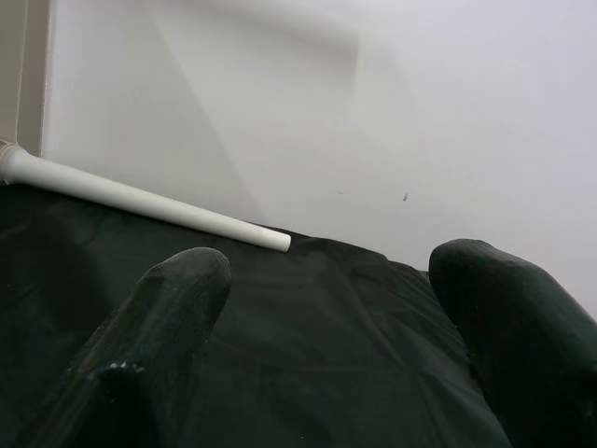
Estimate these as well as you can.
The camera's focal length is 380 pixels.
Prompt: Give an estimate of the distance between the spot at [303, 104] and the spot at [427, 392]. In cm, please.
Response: Around 38.7 cm

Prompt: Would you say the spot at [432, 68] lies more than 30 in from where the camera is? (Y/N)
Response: N

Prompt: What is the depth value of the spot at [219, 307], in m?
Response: Around 0.095 m

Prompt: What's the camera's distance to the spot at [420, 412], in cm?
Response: Around 32.6 cm

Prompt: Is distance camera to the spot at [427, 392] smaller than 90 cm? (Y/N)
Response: Y

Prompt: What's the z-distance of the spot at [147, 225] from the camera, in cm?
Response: Around 50.5 cm

